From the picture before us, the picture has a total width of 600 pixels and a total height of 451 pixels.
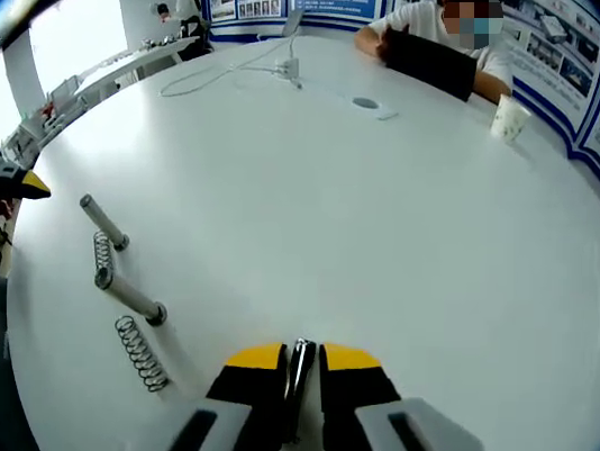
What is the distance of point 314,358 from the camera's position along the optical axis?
0.113 meters

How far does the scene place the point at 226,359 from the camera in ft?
0.377

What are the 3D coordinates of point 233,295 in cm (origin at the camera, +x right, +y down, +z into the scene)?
(-4.2, 4.3, 14.0)

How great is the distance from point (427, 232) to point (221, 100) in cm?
33.9

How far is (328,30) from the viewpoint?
5.867 ft

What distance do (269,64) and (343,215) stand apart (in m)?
0.473

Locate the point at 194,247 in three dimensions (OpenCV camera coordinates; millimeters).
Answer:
(-77, 16, 160)

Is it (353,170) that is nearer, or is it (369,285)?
(369,285)

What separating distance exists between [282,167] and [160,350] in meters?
0.180

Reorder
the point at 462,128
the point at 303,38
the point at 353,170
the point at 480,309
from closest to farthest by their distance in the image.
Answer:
the point at 480,309
the point at 353,170
the point at 462,128
the point at 303,38

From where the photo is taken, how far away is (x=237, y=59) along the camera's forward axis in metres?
0.524

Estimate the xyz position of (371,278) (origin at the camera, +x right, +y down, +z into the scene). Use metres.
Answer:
(0.046, 0.034, 0.147)

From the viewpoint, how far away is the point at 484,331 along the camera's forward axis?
4.60 inches

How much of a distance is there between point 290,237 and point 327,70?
0.433 meters

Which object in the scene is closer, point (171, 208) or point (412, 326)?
point (412, 326)

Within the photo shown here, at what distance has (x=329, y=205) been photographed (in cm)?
18.5

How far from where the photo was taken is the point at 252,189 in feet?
0.642

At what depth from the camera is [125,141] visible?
27.1 cm

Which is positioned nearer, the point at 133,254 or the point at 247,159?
the point at 133,254

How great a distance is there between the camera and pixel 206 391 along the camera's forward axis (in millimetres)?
102

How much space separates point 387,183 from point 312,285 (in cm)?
11.8

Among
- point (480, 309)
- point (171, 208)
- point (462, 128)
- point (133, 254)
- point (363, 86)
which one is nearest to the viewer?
point (480, 309)

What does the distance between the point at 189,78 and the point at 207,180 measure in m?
0.428
